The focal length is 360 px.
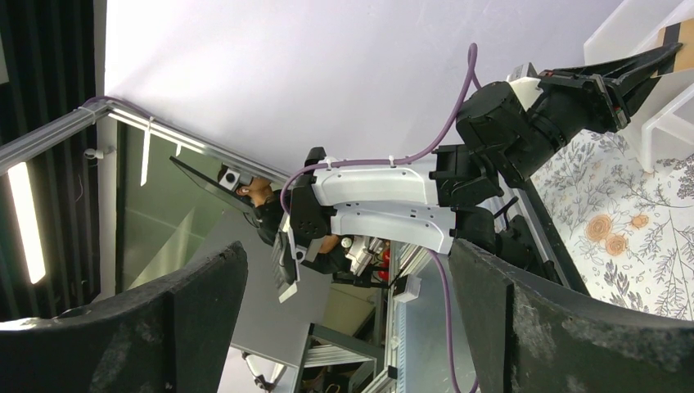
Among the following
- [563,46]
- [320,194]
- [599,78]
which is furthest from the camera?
[563,46]

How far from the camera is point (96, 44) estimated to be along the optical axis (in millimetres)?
2372

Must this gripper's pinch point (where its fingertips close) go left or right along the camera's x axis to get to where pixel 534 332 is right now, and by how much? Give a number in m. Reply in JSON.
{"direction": "right", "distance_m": 0.043}

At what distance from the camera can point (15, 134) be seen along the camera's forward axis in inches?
80.90

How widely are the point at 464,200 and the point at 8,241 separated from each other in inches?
123.10

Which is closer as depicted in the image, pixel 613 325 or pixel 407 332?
pixel 613 325

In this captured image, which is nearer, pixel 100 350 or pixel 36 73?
pixel 100 350

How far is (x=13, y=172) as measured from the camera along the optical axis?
7.148ft

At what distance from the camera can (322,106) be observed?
31.72 inches

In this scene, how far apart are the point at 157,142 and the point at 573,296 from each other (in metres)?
3.21

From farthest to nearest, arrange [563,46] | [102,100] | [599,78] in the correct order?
[102,100] > [563,46] > [599,78]

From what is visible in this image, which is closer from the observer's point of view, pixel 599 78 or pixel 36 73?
pixel 599 78

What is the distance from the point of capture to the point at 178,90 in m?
0.82

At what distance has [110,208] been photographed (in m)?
3.13

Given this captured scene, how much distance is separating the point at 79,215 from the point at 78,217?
0.59 inches

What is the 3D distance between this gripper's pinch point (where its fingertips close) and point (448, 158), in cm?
34.7

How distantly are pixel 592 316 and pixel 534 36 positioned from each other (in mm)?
749

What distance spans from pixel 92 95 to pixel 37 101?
486 mm

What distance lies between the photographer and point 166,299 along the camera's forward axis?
0.09 m

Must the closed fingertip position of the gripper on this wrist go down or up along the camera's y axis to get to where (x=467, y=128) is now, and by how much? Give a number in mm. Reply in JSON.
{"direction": "up", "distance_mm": 100}

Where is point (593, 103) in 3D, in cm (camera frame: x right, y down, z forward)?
(26.8, -10.7, 38.6)

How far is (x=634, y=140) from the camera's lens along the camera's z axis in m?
0.43

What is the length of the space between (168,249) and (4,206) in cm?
143.1

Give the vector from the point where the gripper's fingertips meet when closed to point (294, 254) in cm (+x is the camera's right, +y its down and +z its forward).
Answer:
(-13.0, 10.7, 67.8)

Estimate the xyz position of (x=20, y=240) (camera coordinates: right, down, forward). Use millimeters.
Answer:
(-2297, 277, 2439)

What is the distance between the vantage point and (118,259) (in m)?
3.74

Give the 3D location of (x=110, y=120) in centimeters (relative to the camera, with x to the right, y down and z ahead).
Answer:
(-179.9, -59.9, 263.0)
